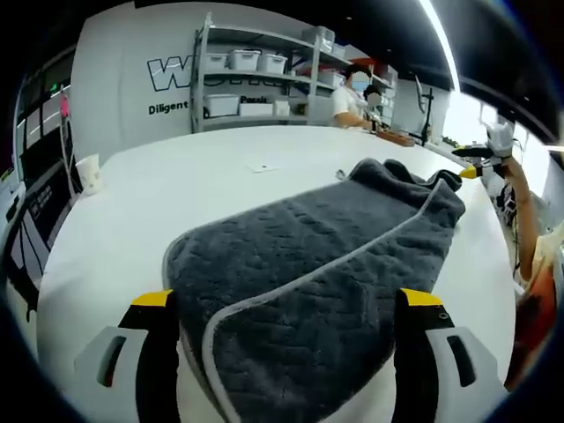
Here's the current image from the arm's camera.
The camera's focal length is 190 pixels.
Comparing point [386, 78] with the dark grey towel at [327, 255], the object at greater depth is point [386, 78].
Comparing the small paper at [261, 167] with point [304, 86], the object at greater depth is point [304, 86].
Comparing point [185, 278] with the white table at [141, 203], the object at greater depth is the white table at [141, 203].
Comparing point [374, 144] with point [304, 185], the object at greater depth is point [374, 144].
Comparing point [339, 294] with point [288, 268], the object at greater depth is point [288, 268].
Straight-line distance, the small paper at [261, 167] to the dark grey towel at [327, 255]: 11 inches.
